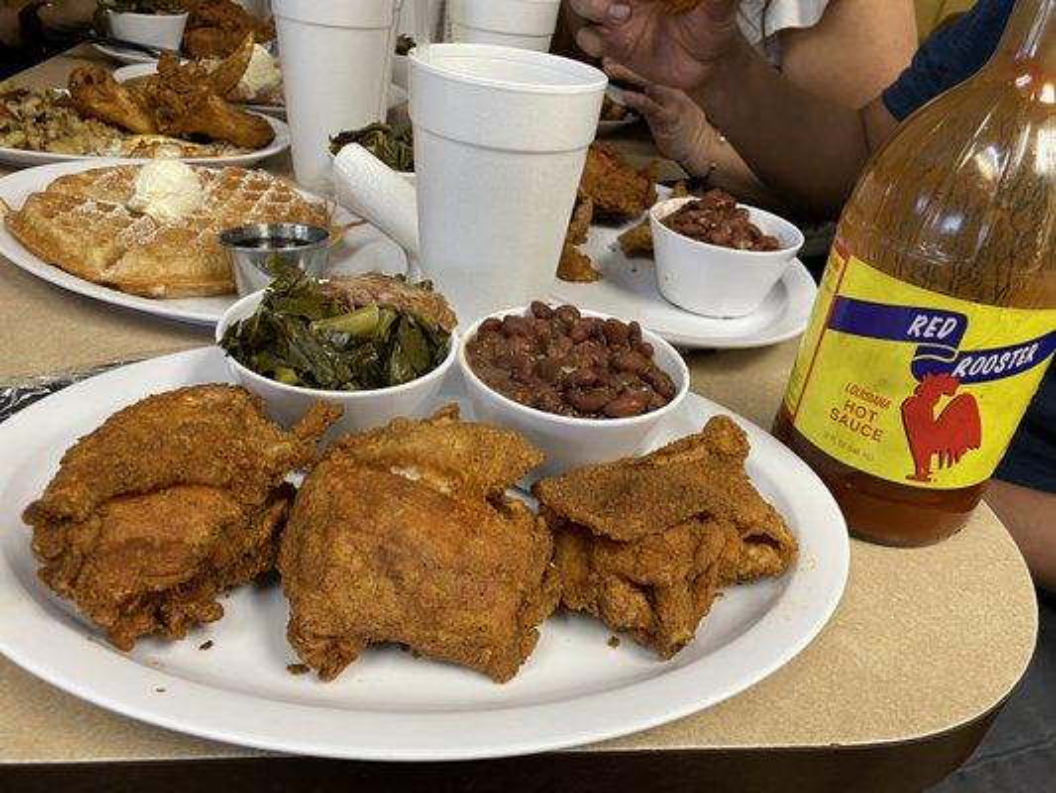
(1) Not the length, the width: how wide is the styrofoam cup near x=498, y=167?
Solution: 8.1 cm
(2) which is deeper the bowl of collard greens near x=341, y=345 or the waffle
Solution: The waffle
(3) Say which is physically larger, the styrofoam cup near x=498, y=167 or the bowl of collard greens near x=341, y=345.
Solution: The styrofoam cup
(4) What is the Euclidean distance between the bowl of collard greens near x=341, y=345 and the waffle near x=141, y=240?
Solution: 17.9 cm
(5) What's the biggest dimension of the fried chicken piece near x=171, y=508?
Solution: 12.7 cm
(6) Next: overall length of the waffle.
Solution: 17.0 cm
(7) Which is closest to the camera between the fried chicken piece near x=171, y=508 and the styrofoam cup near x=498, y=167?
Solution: The fried chicken piece
